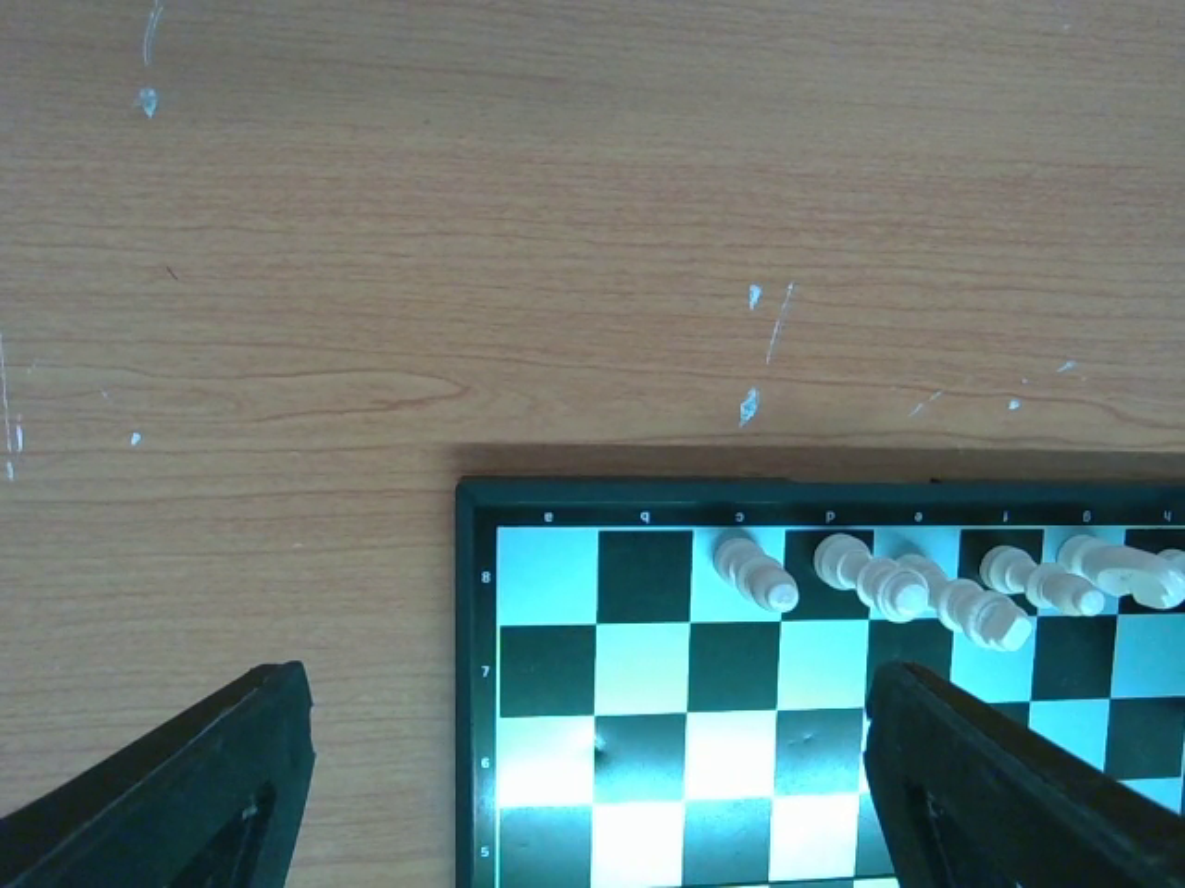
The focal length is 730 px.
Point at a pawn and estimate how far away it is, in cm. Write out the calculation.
Pixel: (743, 563)
Endpoints: (741, 593), (771, 558)
Size in pixels = sqrt((771 - 741)**2 + (593 - 558)**2) = 46 px
Physical size ~ 1.4 cm
Depth = focal length * physical size / size in pixels = 730 * 1.4 / 46 = 22.2 cm
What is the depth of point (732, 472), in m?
0.256
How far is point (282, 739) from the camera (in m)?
0.086
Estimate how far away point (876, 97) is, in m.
0.249
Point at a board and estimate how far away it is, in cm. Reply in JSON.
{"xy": [660, 731], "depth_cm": 24.5}
